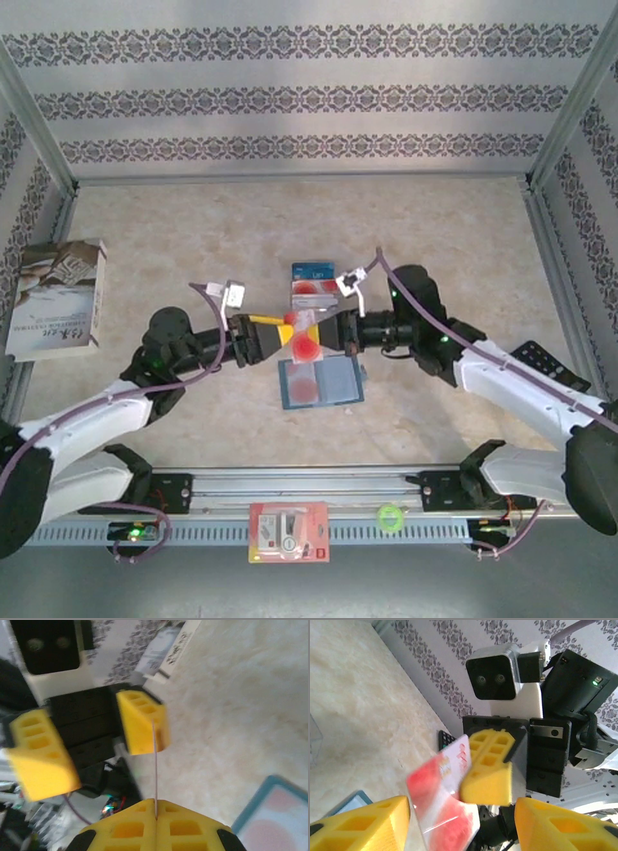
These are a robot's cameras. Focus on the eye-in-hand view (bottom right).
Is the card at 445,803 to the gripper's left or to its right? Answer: left
